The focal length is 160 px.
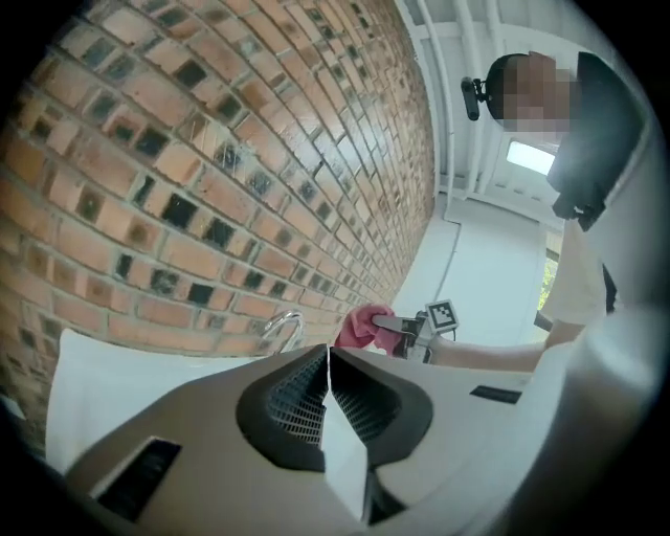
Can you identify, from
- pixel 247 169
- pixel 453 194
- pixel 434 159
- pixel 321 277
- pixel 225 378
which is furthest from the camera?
pixel 453 194

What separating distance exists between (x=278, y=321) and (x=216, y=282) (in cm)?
15.3

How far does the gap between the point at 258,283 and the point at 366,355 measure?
1.072ft

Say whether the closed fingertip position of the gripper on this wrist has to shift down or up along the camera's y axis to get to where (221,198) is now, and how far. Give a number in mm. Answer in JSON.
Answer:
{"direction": "up", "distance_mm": 171}

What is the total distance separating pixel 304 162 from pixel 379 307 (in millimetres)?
385

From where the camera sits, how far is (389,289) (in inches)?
50.17

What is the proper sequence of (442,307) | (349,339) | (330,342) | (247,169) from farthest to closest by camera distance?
(330,342) > (349,339) > (442,307) > (247,169)

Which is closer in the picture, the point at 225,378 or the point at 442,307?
the point at 225,378

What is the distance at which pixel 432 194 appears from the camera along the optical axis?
137.1 centimetres

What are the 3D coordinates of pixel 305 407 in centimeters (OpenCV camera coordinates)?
(-1.6, 8.3, 7.4)

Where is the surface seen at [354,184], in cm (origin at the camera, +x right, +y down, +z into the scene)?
(6.9, -25.7, 46.4)

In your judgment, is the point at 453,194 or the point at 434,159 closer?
the point at 434,159

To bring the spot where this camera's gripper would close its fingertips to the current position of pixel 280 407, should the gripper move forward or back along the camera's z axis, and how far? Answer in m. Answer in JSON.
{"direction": "back", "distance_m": 0.054}

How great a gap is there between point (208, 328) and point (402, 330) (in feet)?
1.410

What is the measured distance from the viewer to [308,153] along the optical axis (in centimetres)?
31.1

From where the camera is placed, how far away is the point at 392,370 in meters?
0.068

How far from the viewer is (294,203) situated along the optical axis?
34.2 centimetres

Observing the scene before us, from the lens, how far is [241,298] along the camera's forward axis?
1.084 ft

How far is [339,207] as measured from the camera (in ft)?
1.506

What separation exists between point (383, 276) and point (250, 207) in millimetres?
906

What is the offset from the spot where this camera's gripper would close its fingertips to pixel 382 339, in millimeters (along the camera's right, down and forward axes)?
(105, 113, 218)

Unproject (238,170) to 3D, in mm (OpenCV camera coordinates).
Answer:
(-165, -169, 228)

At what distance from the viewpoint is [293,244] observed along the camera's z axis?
1.266 ft

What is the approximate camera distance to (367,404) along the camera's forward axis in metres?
0.065

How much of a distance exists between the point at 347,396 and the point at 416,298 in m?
1.651

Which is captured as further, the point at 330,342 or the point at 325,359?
the point at 330,342

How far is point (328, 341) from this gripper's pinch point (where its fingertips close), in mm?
740
